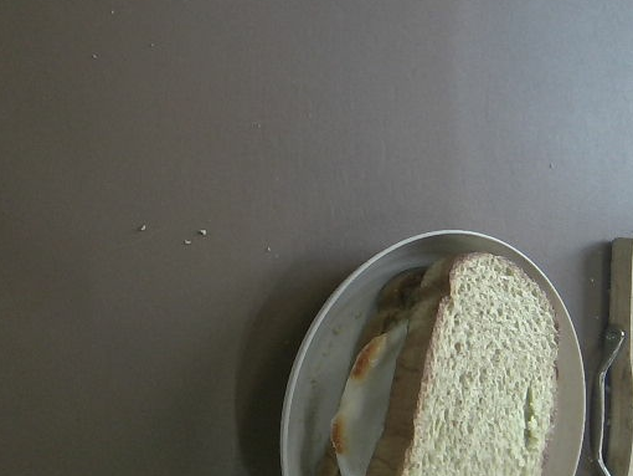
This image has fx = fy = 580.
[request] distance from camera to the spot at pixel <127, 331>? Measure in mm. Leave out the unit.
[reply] 256
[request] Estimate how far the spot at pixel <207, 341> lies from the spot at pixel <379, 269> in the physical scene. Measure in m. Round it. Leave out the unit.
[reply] 0.10
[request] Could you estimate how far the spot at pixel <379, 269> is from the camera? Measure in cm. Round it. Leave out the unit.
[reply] 30
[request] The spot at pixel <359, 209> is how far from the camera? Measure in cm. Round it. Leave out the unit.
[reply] 31
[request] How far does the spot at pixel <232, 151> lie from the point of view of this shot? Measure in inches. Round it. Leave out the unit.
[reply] 11
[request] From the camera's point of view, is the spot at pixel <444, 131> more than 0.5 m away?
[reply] no
